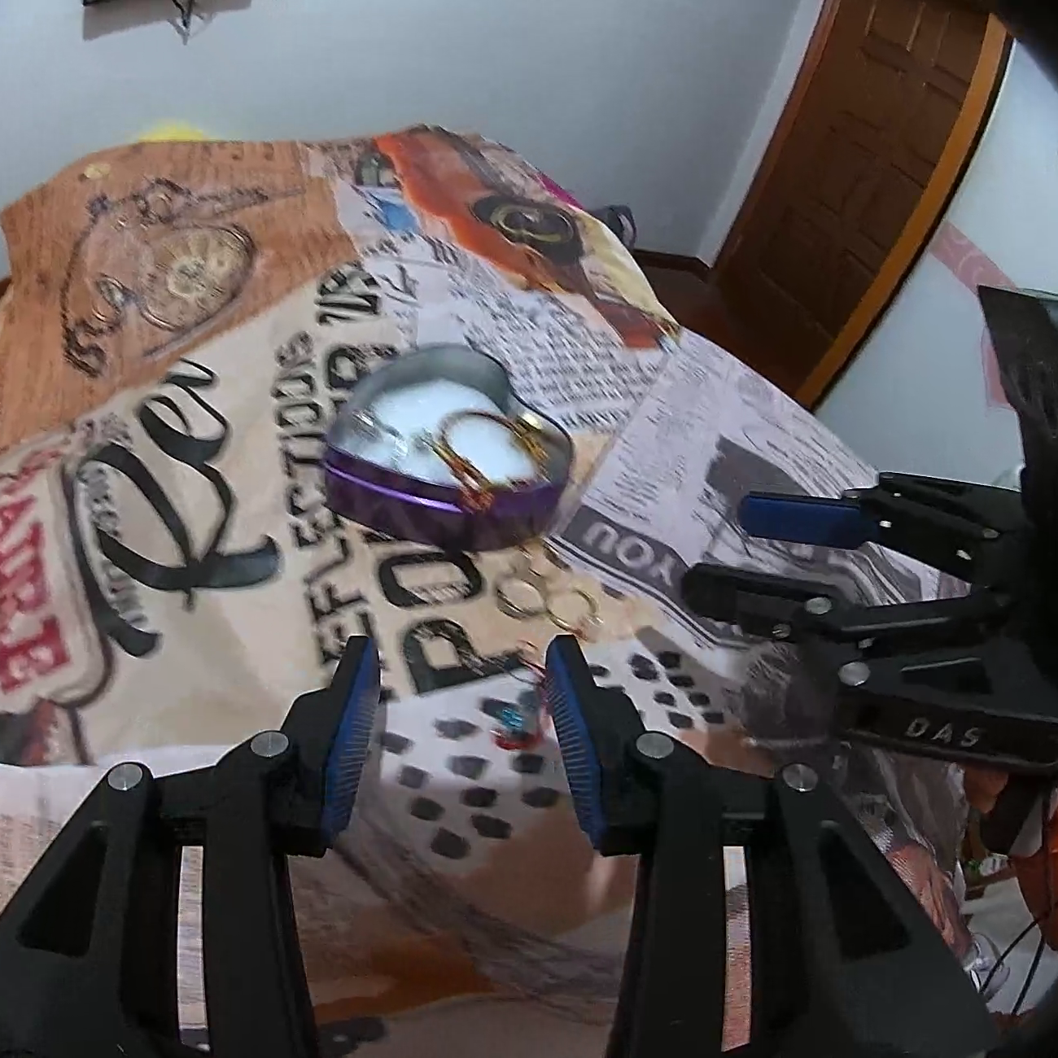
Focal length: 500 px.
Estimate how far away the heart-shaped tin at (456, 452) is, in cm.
20.4
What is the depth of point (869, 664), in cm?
8.4
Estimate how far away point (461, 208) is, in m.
0.56
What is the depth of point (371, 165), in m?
0.57
